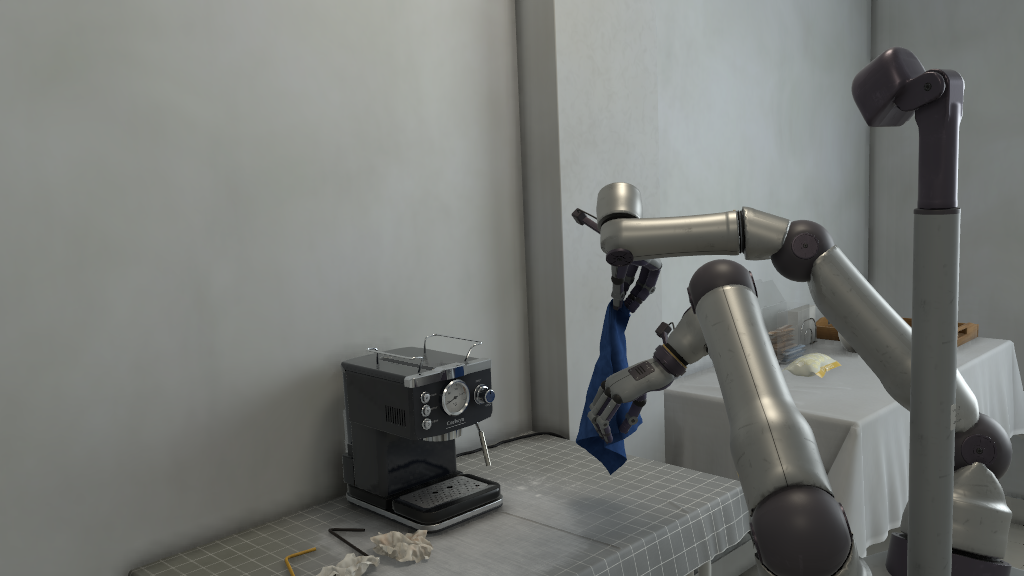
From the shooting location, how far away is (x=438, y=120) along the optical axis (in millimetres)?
2038

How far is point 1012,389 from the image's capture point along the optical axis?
311.2 centimetres

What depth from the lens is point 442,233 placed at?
2.069 meters

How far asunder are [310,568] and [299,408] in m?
0.358

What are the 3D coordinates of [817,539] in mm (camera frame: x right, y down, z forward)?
(341, 280, 1027)

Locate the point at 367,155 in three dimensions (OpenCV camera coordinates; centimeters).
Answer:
(-29.9, -27.4, 190.7)

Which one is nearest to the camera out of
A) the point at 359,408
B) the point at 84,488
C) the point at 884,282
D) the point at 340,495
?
the point at 84,488

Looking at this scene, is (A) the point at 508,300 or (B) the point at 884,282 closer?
(A) the point at 508,300

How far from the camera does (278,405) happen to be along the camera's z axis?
179.6 centimetres

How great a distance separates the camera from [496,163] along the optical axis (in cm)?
217.5

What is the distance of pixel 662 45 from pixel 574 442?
3.829 feet

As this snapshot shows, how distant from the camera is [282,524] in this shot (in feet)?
5.829

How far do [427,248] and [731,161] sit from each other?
4.206 ft

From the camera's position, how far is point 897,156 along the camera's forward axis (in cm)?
356.6

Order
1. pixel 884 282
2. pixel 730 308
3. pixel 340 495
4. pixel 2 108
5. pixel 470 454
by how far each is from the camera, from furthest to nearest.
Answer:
pixel 884 282 > pixel 470 454 > pixel 340 495 > pixel 2 108 > pixel 730 308

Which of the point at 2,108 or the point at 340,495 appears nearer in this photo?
the point at 2,108

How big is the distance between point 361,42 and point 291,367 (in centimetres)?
67.2

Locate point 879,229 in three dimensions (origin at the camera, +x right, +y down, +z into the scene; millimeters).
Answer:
(1457, -232, 3652)

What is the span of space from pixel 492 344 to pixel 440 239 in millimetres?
304

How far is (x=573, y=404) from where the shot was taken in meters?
2.245

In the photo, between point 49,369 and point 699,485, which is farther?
point 699,485

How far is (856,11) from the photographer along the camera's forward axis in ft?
11.400

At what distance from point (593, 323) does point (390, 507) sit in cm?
74.7
